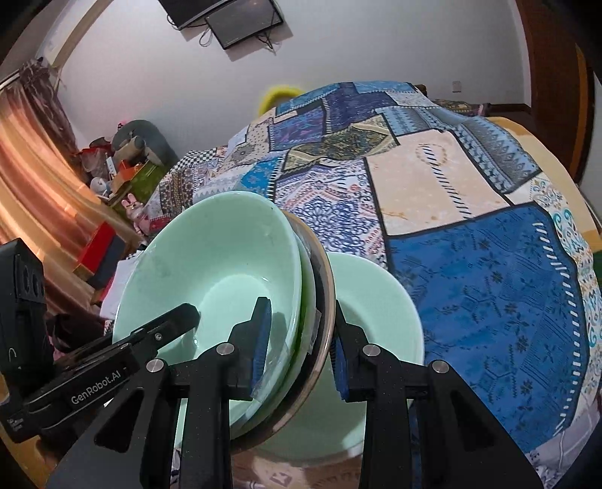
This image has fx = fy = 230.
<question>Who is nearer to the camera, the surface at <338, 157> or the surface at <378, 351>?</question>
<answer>The surface at <378, 351> is closer.</answer>
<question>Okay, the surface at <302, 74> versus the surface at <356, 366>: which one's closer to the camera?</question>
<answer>That's the surface at <356, 366>.</answer>
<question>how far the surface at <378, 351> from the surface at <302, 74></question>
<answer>Around 1570 mm, point to point.</answer>
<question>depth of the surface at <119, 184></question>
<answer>The depth is 1184 mm.</answer>
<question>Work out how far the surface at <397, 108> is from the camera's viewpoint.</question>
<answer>457 mm.</answer>
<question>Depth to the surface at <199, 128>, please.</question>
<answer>Its depth is about 1426 mm.</answer>
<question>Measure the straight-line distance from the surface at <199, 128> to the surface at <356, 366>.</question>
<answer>roughly 1786 mm</answer>
